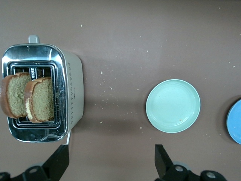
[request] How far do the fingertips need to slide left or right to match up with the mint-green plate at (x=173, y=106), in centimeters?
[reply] Roughly 20.4 centimeters to the right for the mint-green plate at (x=173, y=106).
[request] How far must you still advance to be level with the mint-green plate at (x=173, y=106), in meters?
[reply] 0.380 meters or so.
